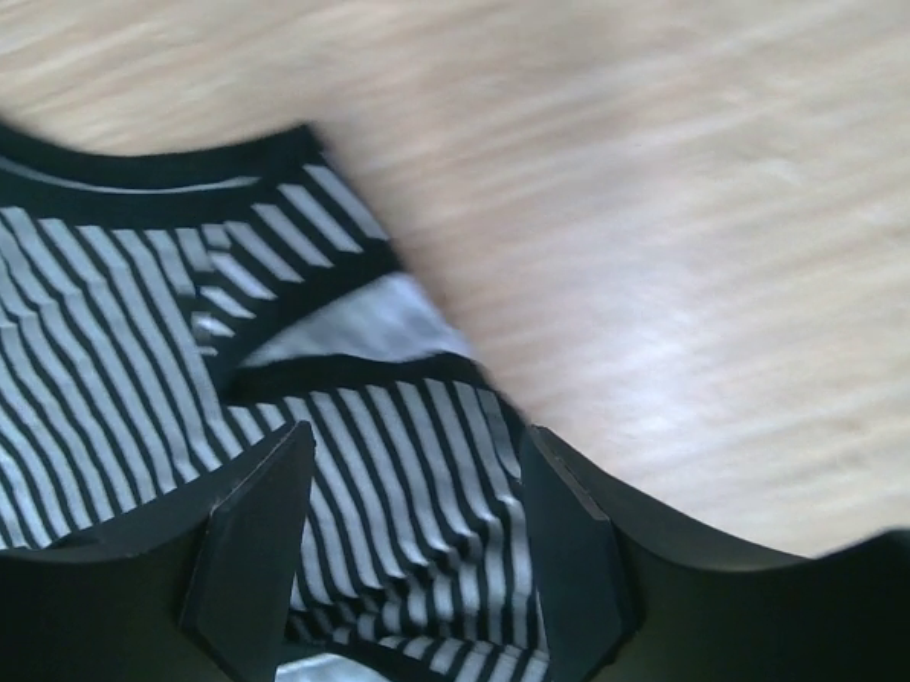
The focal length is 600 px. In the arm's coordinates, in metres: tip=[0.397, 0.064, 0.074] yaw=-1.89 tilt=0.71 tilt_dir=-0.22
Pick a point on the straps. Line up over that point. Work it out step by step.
Straps: at (345, 374)
Spot straight below the gripper: (426, 396)
Offset right in the image ≈ -0.027 m
Offset up in the image ≈ 0.007 m
Image right, in the arm's axes = (cos(yaw), sin(yaw)) = (cos(-1.89), sin(-1.89)) = (-0.314, -0.949)
Image up, in the arm's axes = (-sin(yaw), cos(yaw)) = (0.949, -0.314)
Move = offset right × image right + offset up × image up = -0.027 × (-0.314, -0.949) + 0.007 × (0.949, -0.314) = (0.015, 0.023) m
Goal = tip + move = (0.397, 0.064) + (0.015, 0.023) = (0.412, 0.087) m
Distance to move = √(0.015² + 0.023²) = 0.027 m
Lined up already (within 0.02 m)? 0.027 ≥ 0.02, so no
